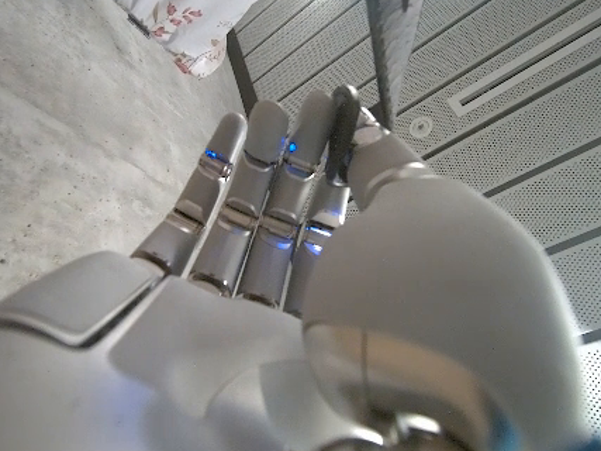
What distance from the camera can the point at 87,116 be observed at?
0.54m

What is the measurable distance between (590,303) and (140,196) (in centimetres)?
111.6

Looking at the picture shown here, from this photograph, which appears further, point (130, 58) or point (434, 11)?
point (434, 11)

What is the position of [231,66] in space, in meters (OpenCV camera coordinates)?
(-0.375, -0.779, 1.644)

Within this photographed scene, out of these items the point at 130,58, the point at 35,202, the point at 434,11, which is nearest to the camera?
the point at 35,202

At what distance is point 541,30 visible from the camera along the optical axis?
1100 millimetres

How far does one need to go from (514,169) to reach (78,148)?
3.759 feet

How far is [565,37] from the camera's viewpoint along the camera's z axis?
1064 mm

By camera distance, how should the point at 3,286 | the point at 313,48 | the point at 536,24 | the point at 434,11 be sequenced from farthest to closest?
the point at 313,48, the point at 434,11, the point at 536,24, the point at 3,286

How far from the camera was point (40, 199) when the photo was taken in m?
0.39

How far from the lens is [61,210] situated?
409 millimetres

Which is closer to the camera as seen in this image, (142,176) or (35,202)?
(35,202)

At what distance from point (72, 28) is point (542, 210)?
1252mm

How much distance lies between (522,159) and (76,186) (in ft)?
3.83

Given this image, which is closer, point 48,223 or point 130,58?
point 48,223

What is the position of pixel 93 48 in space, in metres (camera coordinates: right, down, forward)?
(-0.446, -0.351, 0.634)

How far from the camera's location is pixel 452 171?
3.586 ft

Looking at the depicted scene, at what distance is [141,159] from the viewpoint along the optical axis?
0.62 m

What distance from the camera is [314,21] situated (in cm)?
153.2

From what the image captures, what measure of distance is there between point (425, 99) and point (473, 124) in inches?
7.45

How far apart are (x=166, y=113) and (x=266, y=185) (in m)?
0.81

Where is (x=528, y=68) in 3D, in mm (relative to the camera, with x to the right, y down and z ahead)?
(721, -464, 1084)

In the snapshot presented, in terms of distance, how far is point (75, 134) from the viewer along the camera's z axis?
1.612 feet
